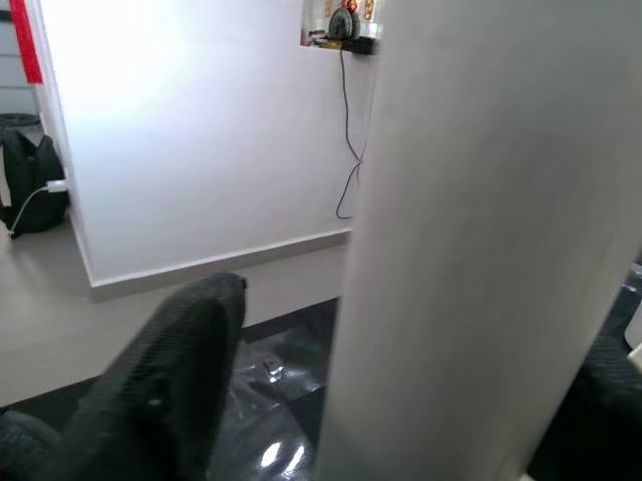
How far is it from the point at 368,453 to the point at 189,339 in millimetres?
36

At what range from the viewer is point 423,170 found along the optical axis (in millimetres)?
47

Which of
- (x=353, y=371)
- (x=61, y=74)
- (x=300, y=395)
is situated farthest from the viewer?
(x=61, y=74)

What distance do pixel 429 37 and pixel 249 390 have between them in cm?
25.3

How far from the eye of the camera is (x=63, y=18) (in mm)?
912

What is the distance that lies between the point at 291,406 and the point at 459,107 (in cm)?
24.1

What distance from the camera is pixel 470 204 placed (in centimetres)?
4.5

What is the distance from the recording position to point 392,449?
6.2 cm

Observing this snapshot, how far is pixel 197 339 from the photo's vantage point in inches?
2.89

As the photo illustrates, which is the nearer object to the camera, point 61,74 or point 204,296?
point 204,296

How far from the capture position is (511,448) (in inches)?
2.40

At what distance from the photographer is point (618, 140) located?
42 millimetres

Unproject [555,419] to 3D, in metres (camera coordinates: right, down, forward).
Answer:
(0.036, 0.028, 0.063)

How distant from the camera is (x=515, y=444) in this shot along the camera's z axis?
0.201 feet

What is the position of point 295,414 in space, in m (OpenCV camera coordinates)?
(-0.017, 0.108, 0.244)

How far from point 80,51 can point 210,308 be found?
1127 millimetres

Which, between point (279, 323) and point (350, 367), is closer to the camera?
point (350, 367)

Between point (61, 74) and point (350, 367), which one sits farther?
point (61, 74)

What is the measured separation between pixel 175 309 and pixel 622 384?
0.072 m

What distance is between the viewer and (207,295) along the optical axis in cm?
8.2

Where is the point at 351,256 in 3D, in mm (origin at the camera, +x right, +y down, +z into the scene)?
(4, 3, 60)

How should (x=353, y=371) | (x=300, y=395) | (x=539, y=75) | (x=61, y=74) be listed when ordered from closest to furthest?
(x=539, y=75)
(x=353, y=371)
(x=300, y=395)
(x=61, y=74)
